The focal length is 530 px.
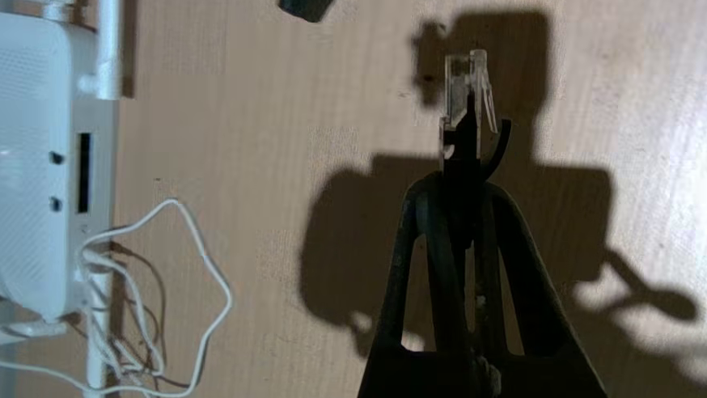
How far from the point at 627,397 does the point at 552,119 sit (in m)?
0.14

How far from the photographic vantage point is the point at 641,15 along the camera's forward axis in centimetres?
21.4

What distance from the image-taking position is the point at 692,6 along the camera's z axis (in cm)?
20.4

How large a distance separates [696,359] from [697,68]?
13.1 centimetres

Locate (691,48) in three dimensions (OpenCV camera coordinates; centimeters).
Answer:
(14.0, -6.3, 20.5)

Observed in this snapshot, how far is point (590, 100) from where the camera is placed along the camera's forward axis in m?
0.23

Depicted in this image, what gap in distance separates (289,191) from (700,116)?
21.0 centimetres

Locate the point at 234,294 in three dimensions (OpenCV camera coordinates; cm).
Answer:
(-7.5, 6.2, 34.6)

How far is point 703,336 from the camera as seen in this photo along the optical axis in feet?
0.72

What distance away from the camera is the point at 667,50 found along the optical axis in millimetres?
209

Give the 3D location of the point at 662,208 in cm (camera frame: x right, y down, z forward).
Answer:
(13.6, 0.4, 21.8)

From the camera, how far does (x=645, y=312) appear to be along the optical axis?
0.761 feet

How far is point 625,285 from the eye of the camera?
23.4 cm

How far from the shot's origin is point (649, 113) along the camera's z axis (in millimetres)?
214

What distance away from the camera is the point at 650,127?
0.21 m
